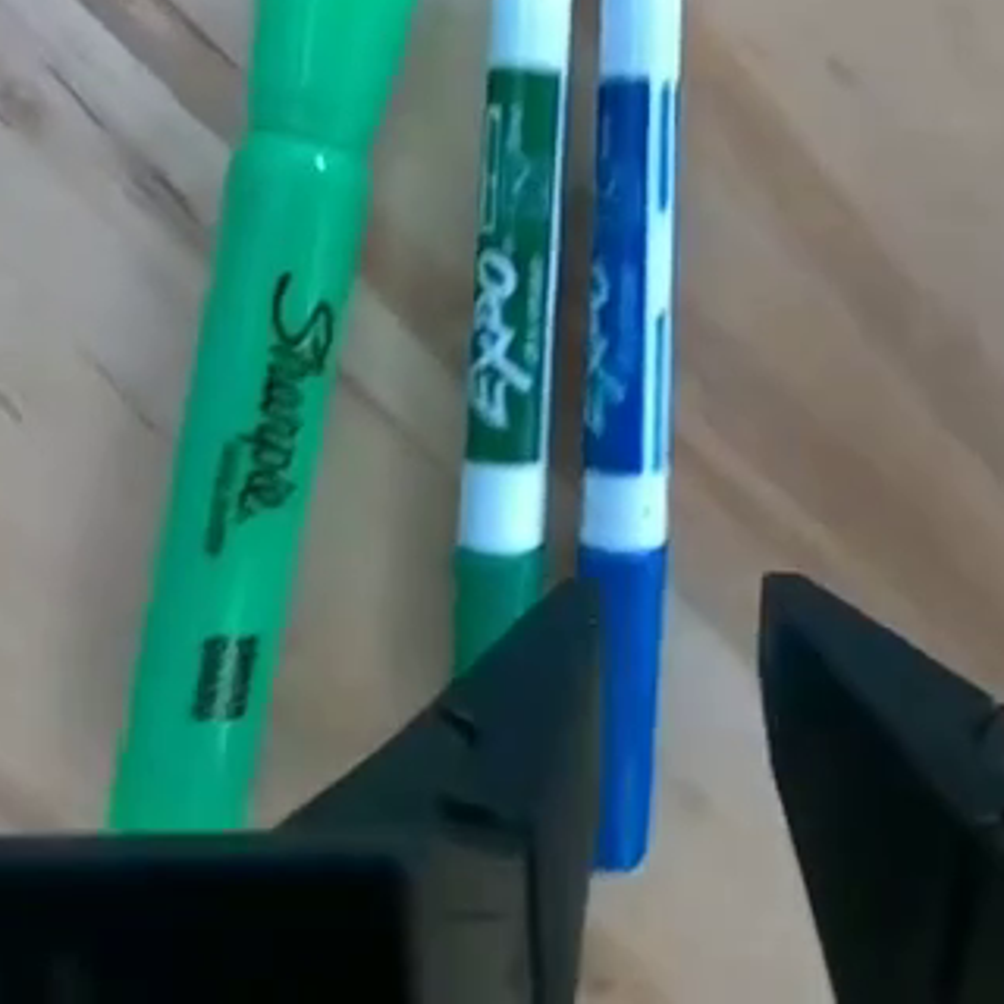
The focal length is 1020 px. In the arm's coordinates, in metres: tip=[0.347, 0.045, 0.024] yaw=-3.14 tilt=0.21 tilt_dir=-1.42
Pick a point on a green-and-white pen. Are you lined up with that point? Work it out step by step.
Green-and-white pen: at (512, 252)
Where the gripper would land: (680, 553)
Gap right in the image: about -0.021 m
Gap up in the image: about 0.038 m
Image right, in the arm's axes = (cos(yaw), sin(yaw)) = (cos(-3.14), sin(-3.14)) = (-1.000, -0.002)
Image up, in the arm's axes = (-sin(yaw), cos(yaw)) = (0.002, -1.000)
Move = gap right * image right + gap up * image up = -0.021 * (-1.000, -0.002) + 0.038 * (0.002, -1.000) = (0.021, -0.038) m
Goal = tip + move = (0.347, 0.045) + (0.021, -0.038) = (0.368, 0.007) m
Length of the move = sqrt(0.021^2 + (-0.038)^2) = 0.043 m
Lined up (within 0.02 m)? 0.043 >= 0.02, so no
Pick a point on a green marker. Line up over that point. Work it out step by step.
Green marker: at (246, 437)
Where the gripper would land: (680, 553)
Gap right in the image: about -0.052 m
Gap up in the image: about 0.016 m
Image right, in the arm's axes = (cos(yaw), sin(yaw)) = (cos(-3.14), sin(-3.14)) = (-1.000, -0.002)
Image up, in the arm's axes = (-sin(yaw), cos(yaw)) = (0.002, -1.000)
Move = gap right * image right + gap up * image up = -0.052 * (-1.000, -0.002) + 0.016 * (0.002, -1.000) = (0.052, -0.016) m
Goal = tip + move = (0.347, 0.045) + (0.052, -0.016) = (0.399, 0.029) m
Length of the move = sqrt(0.052^2 + (-0.016)^2) = 0.054 m
Lined up already (within 0.02 m)? 0.054 >= 0.02, so no
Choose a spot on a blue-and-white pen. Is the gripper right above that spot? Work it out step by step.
Blue-and-white pen: at (629, 346)
Where the gripper would land: (680, 553)
Gap right in the image: about -0.007 m
Gap up in the image: about 0.027 m
Image right, in the arm's axes = (cos(yaw), sin(yaw)) = (cos(-3.14), sin(-3.14)) = (-1.000, -0.002)
Image up, in the arm's axes = (-sin(yaw), cos(yaw)) = (0.002, -1.000)
Move = gap right * image right + gap up * image up = -0.007 * (-1.000, -0.002) + 0.027 * (0.002, -1.000) = (0.007, -0.027) m
Goal = tip + move = (0.347, 0.045) + (0.007, -0.027) = (0.354, 0.018) m
Length of the move = sqrt(0.007^2 + (-0.027)^2) = 0.028 m
Lined up (within 0.02 m)? 0.028 >= 0.02, so no
